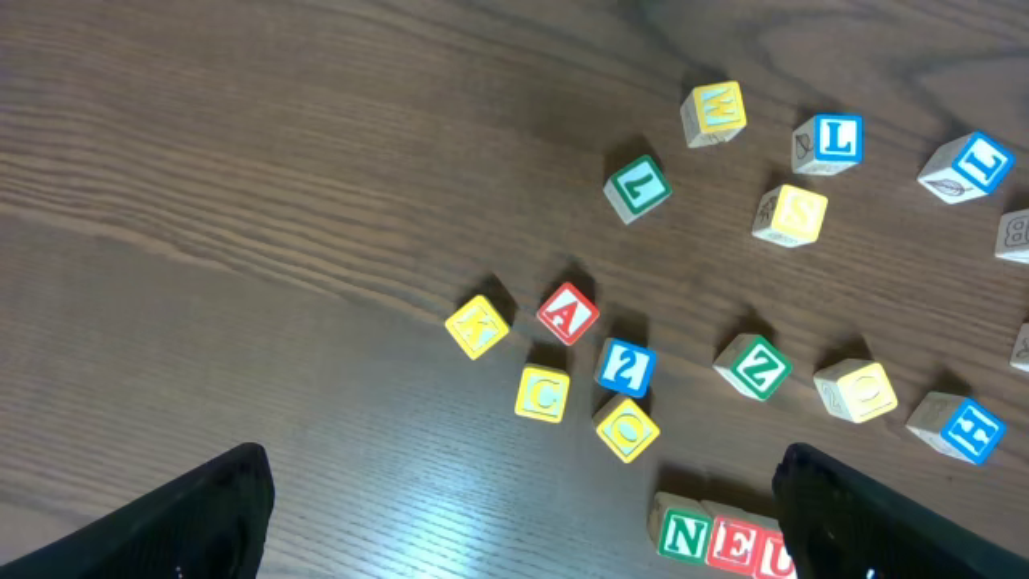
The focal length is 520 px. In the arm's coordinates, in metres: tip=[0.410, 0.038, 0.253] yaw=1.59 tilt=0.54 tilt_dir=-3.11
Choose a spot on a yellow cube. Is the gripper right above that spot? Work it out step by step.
Yellow cube: at (476, 327)
Where the gripper would land: (517, 373)
Error right in the picture ≈ -0.026 m
Error up in the picture ≈ 0.031 m
Picture right, in the arm's axes = (cos(yaw), sin(yaw)) = (cos(1.59), sin(1.59)) = (-0.019, 1.000)
Picture up, in the arm's axes = (-sin(yaw), cos(yaw)) = (-1.000, -0.019)
Move = error right * picture right + error up * picture up = -0.026 * (-0.019, 1.000) + 0.031 * (-1.000, -0.019) = (-0.031, -0.027) m
New position = tip + move = (0.410, 0.038) + (-0.031, -0.027) = (0.379, 0.011) m
Distance to move = sqrt((-0.031)^2 + (-0.027)^2) = 0.041 m
Lined up (within 0.02 m)? 0.041 >= 0.02, so no
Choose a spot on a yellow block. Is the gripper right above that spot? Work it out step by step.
Yellow block: at (541, 401)
Where the gripper would land: (517, 373)
Error right in the picture ≈ 0.015 m
Error up in the picture ≈ -0.015 m
Picture right, in the arm's axes = (cos(yaw), sin(yaw)) = (cos(1.59), sin(1.59)) = (-0.019, 1.000)
Picture up, in the arm's axes = (-sin(yaw), cos(yaw)) = (-1.000, -0.019)
Move = error right * picture right + error up * picture up = 0.015 * (-0.019, 1.000) + (-0.015) * (-1.000, -0.019) = (0.015, 0.015) m
New position = tip + move = (0.410, 0.038) + (0.015, 0.015) = (0.425, 0.053) m
Distance to move = sqrt(0.015^2 + 0.015^2) = 0.021 m
Lined up (within 0.02 m)? 0.021 >= 0.02, so no
